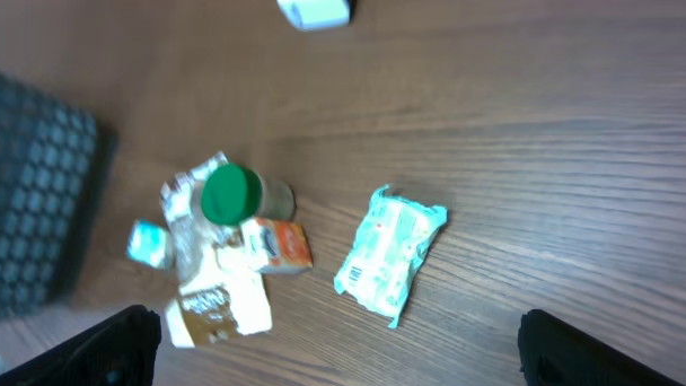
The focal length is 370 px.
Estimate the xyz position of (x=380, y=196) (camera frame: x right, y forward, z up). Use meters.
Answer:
(0.035, 0.343, -0.004)

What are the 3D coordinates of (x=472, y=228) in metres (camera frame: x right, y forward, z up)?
(0.119, 0.335, -0.033)

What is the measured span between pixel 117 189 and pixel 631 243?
0.706 metres

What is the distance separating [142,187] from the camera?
594mm

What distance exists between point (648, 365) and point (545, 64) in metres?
0.254

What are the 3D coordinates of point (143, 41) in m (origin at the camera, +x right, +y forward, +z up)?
(-0.380, 0.695, 0.290)

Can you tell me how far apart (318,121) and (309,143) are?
30 mm

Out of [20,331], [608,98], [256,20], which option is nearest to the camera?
[608,98]

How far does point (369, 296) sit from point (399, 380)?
0.083 m

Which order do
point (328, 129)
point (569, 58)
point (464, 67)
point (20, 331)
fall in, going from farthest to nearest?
1. point (20, 331)
2. point (328, 129)
3. point (464, 67)
4. point (569, 58)

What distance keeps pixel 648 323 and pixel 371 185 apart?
253 millimetres

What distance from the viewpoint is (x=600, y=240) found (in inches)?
11.23

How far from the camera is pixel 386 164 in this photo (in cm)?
39.0

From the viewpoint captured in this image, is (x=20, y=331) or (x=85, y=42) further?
(x=85, y=42)

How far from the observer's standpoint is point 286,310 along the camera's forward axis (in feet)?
1.354

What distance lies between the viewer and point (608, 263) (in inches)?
11.00

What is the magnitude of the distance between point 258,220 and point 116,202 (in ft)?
1.293

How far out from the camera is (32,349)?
0.658m

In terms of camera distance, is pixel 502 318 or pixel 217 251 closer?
pixel 502 318

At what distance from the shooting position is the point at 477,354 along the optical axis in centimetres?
31.0

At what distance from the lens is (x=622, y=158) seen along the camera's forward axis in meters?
0.290

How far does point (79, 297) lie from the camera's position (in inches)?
24.39
